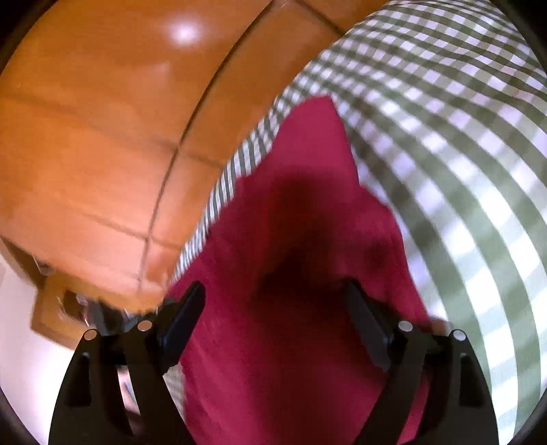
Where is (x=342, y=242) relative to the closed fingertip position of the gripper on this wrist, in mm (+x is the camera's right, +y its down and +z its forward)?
(46, -28, 10)

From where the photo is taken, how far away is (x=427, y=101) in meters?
0.11

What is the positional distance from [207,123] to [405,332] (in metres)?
0.45

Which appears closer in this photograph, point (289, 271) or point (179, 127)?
point (289, 271)

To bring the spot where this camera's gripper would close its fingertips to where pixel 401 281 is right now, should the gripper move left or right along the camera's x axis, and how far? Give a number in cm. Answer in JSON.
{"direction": "right", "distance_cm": 7.1}

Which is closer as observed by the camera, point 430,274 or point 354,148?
point 430,274

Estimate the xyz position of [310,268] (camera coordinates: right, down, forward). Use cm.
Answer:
(2.7, 2.8, 15.3)

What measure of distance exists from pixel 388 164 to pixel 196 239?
1.686 feet

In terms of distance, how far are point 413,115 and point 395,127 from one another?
0.02m

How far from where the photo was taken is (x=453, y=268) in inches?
3.06

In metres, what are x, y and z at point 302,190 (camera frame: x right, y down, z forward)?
(0.025, -0.034, 0.179)

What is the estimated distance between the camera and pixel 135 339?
2.53 inches

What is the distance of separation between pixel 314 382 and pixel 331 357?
0.02 m

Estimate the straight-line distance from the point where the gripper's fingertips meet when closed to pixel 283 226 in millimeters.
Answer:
67

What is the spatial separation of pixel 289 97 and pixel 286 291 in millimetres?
294

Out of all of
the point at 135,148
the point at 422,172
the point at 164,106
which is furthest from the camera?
the point at 135,148

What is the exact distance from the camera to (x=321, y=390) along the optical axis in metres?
0.11

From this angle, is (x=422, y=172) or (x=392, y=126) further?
(x=392, y=126)

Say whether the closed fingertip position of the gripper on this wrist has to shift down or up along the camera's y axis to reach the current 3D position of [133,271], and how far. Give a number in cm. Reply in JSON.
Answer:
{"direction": "down", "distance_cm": 15.1}

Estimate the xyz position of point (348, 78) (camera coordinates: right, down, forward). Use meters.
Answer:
(0.090, -0.183, 0.195)

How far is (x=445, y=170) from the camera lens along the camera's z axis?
92mm

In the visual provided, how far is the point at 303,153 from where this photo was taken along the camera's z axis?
0.19 m

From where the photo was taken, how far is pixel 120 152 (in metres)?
0.39

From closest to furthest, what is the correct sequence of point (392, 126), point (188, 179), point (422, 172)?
point (422, 172) → point (392, 126) → point (188, 179)

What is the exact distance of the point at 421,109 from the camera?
0.373ft

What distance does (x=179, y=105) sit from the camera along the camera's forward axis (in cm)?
33.6

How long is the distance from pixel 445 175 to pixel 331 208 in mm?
88
